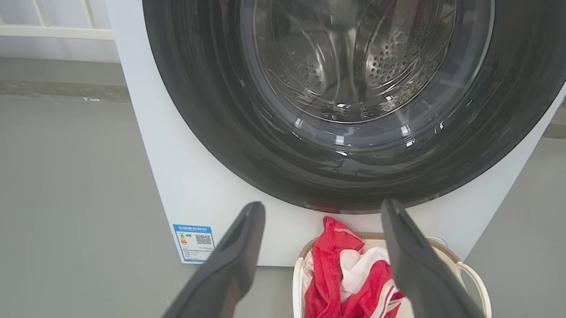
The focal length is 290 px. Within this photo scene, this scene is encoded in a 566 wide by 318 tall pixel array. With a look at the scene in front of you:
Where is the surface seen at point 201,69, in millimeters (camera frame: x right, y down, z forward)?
(-100, -113, 396)

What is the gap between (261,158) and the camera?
447mm

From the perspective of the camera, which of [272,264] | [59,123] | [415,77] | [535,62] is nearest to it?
[535,62]

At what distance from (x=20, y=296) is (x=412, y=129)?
2.768ft

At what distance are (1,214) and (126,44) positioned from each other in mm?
744

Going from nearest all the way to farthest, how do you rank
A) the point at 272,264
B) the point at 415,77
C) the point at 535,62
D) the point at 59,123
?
the point at 535,62 → the point at 415,77 → the point at 272,264 → the point at 59,123

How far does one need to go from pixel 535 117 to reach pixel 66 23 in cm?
157.0

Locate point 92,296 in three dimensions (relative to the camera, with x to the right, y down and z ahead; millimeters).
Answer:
(-393, 287, 630)

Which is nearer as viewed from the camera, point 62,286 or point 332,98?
point 332,98

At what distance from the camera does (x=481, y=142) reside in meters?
0.38

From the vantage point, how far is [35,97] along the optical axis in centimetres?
136.5

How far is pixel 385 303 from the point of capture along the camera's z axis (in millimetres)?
414

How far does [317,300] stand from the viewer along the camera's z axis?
461 mm

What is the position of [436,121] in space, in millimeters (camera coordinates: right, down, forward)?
(222, -55, 403)

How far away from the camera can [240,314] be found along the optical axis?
1.914 ft

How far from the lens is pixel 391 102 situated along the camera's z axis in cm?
43.3

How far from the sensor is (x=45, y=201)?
0.88m

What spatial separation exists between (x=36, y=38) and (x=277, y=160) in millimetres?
1458

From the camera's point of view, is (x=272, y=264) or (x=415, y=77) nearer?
(x=415, y=77)

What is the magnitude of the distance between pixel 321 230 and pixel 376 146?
0.680ft

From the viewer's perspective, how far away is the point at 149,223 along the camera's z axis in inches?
31.59

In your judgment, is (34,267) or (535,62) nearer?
(535,62)

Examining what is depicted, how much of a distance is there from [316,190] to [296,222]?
0.12m
